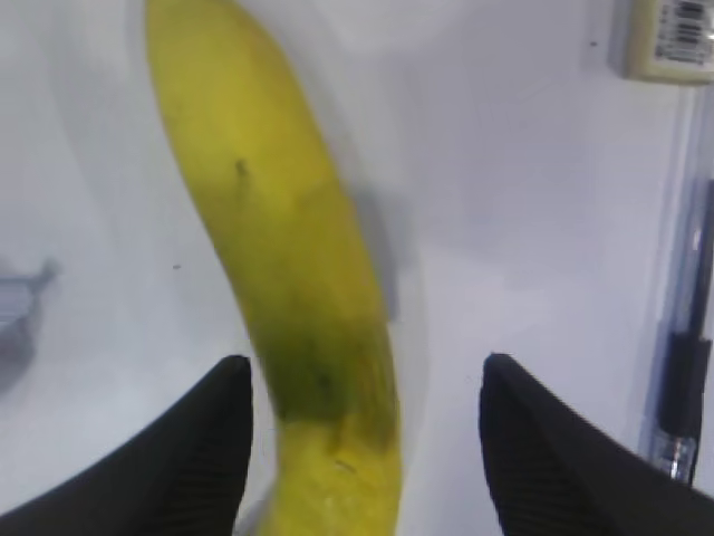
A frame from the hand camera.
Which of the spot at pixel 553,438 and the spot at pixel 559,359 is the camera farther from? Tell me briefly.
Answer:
The spot at pixel 559,359 is further.
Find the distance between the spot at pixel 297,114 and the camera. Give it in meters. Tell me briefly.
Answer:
0.115 meters, roughly.
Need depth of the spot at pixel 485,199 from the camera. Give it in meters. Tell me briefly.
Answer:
The depth is 0.155 meters.
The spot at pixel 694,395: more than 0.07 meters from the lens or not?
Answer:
yep
